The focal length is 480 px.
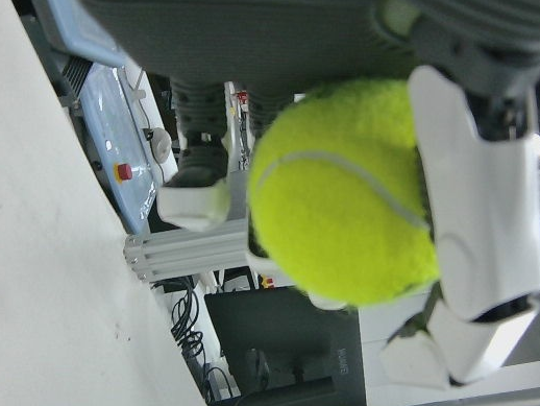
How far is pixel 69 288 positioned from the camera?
47.3 cm

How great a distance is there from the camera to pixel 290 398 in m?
1.09

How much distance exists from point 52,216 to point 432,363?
0.43 meters

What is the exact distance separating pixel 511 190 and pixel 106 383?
52.8 centimetres

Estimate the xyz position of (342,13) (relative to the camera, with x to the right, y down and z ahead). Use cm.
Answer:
(1.2, -3.2, 8.1)

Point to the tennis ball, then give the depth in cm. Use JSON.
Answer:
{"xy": [345, 199], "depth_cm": 9.8}

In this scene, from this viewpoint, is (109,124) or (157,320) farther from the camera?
(109,124)

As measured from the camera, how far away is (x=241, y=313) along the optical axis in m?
1.04

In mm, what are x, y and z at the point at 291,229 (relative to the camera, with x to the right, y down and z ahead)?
(5, 6, 104)

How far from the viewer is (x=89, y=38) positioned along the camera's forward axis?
0.60 m

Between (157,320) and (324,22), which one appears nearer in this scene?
(324,22)

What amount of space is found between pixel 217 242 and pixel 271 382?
66.0 cm

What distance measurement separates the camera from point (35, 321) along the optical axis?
0.41 metres

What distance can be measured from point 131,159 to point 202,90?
0.77 meters

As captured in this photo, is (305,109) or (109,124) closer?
(305,109)

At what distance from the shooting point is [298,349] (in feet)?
3.60

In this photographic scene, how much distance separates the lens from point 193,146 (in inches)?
5.99

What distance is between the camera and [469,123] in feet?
0.25
